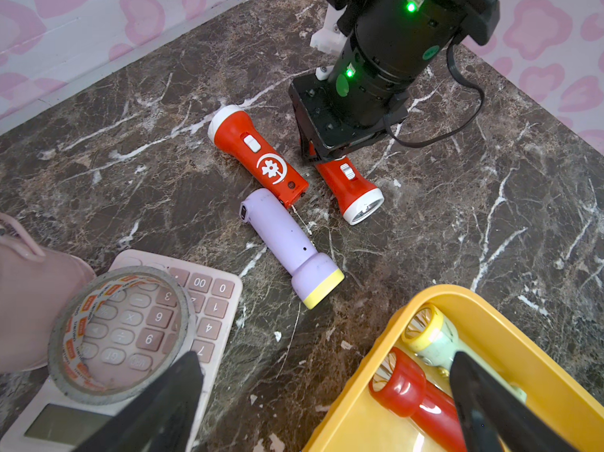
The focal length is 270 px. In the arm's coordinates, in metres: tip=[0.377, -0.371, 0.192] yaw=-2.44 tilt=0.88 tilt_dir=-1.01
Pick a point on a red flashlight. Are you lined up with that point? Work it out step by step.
Red flashlight: pixel (351, 187)
Spot straight below the gripper: (295, 343)
Gap right in the picture ≈ 0.049 m
Gap up in the picture ≈ 0.139 m
Picture right, in the arm's axes = (cos(yaw), sin(yaw)) = (cos(-2.44), sin(-2.44)) = (-0.764, -0.645)
Picture up, in the arm's axes = (-sin(yaw), cos(yaw)) = (0.645, -0.764)
Move = gap right × picture right + gap up × picture up = 0.049 × (-0.764, -0.645) + 0.139 × (0.645, -0.764) = (0.052, -0.138) m
Target = tip + move = (0.377, -0.371) + (0.052, -0.138) = (0.429, -0.509) m
Length of the move = √(0.052² + (-0.138)²) = 0.147 m
Lined up (within 0.02 m)? 0.147 ≥ 0.02, so no
